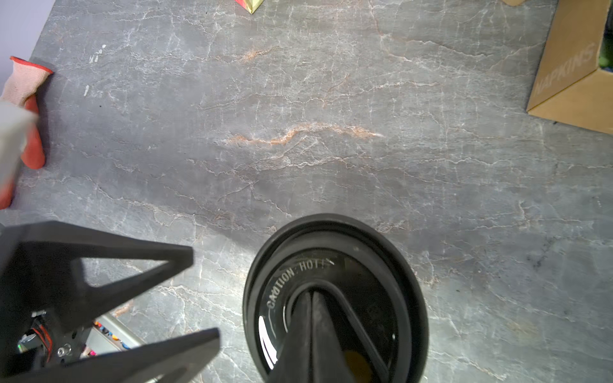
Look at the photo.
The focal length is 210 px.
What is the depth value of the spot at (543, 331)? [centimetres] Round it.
17 centimetres.
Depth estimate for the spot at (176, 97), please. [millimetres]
285 millimetres.
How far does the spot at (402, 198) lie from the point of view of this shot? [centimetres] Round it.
21 centimetres.
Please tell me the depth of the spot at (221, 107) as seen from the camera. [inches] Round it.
10 inches.
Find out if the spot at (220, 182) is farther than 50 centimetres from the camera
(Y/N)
N.
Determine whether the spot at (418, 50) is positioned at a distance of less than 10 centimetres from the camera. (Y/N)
N.
